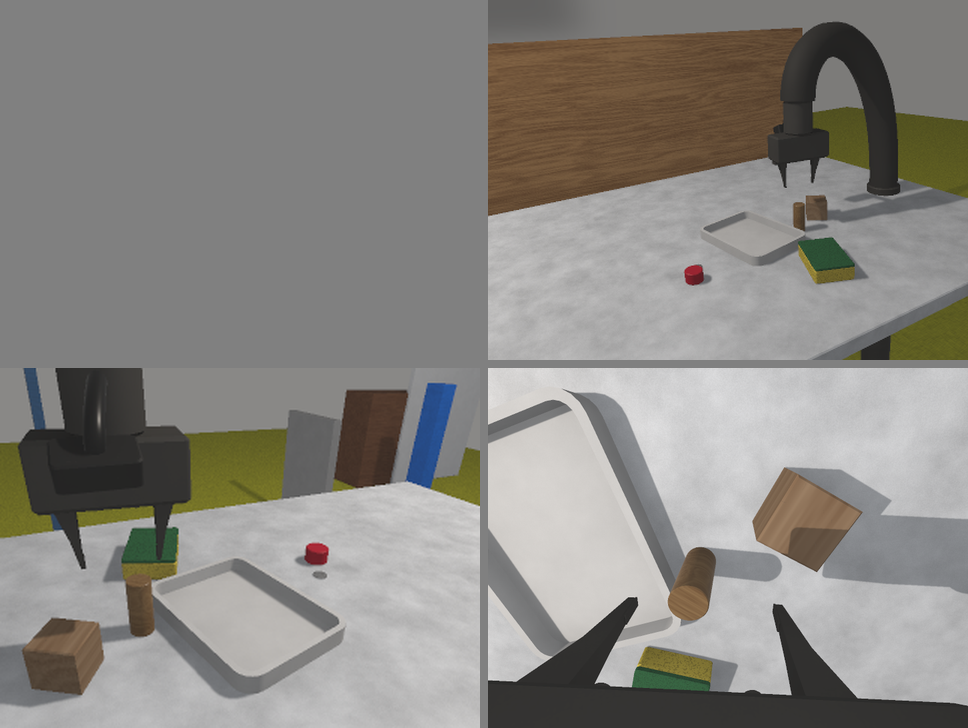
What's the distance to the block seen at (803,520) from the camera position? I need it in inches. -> About 6.4 in.
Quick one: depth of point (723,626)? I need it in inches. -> About 10.1 in.
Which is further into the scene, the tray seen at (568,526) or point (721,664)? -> Point (721,664).
